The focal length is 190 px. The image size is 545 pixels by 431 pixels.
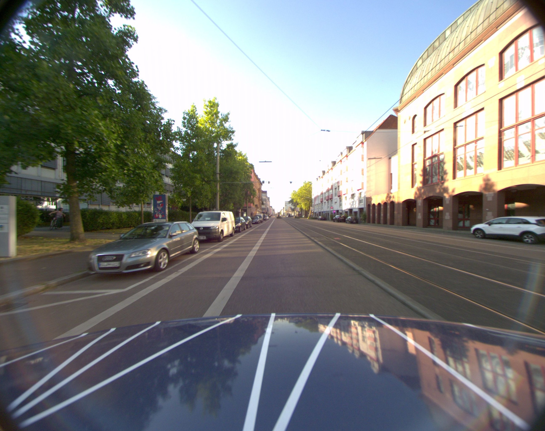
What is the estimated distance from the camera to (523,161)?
13.3 metres

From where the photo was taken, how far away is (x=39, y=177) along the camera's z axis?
18.6 meters

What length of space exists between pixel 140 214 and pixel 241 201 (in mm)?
23956

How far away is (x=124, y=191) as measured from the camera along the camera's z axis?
1422cm

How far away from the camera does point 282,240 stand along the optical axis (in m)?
14.7

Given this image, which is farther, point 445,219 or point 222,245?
point 445,219

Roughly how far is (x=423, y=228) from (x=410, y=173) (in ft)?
23.6

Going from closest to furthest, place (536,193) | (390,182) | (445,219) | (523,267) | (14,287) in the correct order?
(14,287)
(523,267)
(536,193)
(445,219)
(390,182)

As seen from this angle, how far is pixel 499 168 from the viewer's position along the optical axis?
1468cm

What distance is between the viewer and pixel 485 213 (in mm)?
15414

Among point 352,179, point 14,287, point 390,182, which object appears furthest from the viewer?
point 352,179

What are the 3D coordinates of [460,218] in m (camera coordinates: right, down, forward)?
(20.44, 0.09, 20.93)

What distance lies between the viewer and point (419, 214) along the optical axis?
22.6 m

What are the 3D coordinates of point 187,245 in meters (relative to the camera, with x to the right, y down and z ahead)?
(-3.26, 1.06, 7.24)

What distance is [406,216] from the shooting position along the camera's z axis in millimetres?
28901

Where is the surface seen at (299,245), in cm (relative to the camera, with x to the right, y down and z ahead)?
(170, 181, 1234)

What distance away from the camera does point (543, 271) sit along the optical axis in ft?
22.9

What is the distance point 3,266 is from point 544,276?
16883 millimetres

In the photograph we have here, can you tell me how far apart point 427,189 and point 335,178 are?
3551 cm

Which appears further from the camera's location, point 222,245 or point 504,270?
point 222,245

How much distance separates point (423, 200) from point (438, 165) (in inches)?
159

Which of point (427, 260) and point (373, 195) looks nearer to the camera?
point (427, 260)

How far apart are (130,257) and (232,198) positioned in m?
28.2
